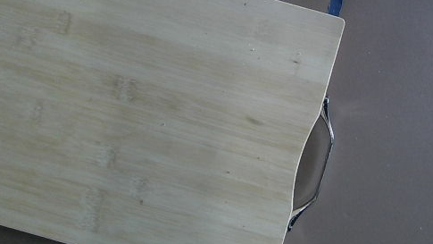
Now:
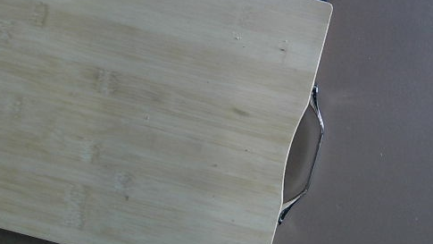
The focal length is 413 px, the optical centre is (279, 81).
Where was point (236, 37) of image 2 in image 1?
[251, 49]
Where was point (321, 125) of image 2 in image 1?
[331, 135]
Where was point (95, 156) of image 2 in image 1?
[111, 161]
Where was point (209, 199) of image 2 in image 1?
[221, 205]
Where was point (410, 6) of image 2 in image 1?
[418, 23]
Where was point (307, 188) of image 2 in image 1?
[316, 196]
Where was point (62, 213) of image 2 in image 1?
[78, 216]
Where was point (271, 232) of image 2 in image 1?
[281, 239]
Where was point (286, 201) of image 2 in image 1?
[295, 208]
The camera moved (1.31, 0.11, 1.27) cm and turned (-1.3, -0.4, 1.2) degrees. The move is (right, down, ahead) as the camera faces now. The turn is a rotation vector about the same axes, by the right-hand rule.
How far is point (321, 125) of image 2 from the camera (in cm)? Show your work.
Match in image 1: (331, 135)
Lens distortion: small
With the camera's turn undone = (331, 135) rotated by (1.3, 0.4, -1.2) degrees = (335, 124)
Disparity in x = 335 - 321 = 14 px
Pixels from centre = 335 - 279 = 56 px
Depth = (focal length × move right - pixels from centre × move ahead) / disparity = (413 × 1.31 - 56 × 1.27) / 14 = (541.03 - 71.12) / 14 = 469.91 / 14 = 33.6 cm
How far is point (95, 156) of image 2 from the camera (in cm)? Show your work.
Match in image 1: (111, 161)
Lens distortion: small
With the camera's turn undone = (111, 161) rotated by (1.3, 0.4, -1.2) degrees = (117, 155)
Disparity in x = 117 - 95 = 22 px
Pixels from centre = 117 - 279 = -162 px
Depth = (focal length × move right - pixels from centre × move ahead) / disparity = (413 × 1.31 - (-162) × 1.27) / 22 = (541.03 - (-205.74)) / 22 = 746.77 / 22 = 33.9 cm
